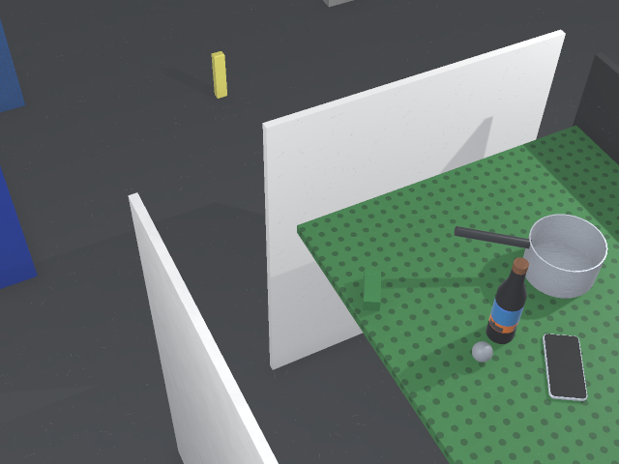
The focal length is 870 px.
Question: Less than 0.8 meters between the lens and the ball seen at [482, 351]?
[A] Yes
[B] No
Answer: [B] No

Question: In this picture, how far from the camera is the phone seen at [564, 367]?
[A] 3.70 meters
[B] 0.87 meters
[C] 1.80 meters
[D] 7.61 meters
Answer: [C] 1.80 meters

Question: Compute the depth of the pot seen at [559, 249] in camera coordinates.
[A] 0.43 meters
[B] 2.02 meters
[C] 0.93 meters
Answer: [B] 2.02 meters

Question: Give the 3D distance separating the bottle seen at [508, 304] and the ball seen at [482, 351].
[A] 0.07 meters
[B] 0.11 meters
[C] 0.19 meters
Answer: [B] 0.11 meters

